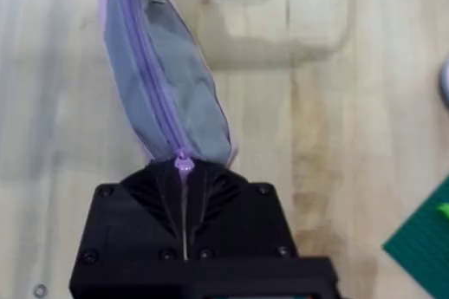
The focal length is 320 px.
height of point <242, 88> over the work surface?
0 mm.
